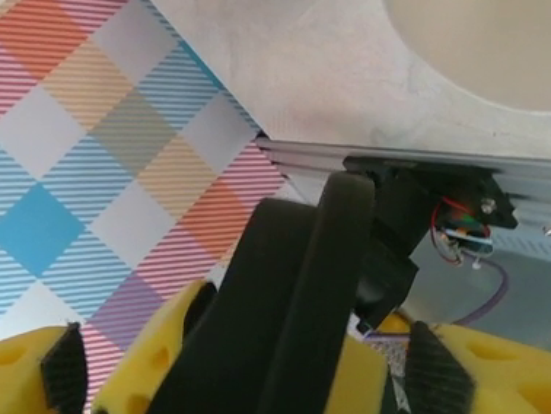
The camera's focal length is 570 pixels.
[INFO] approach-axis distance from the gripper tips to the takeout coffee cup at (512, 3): 132 mm
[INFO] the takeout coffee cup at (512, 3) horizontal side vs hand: right
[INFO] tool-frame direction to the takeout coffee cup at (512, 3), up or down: up
